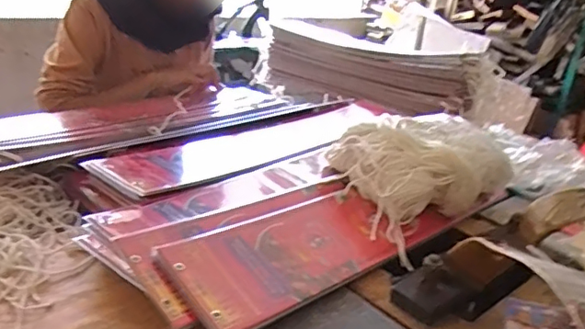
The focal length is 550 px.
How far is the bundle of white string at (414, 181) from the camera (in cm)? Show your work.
Edges: (370, 239), (490, 135)
Physical size ≈ 21.2 cm
Apparent size = √((490 − 370)² + (239 − 135)²) = 159 px
Distance = focal length × physical size / apparent size = 550 × 21.2 / 159 = 73.3 cm
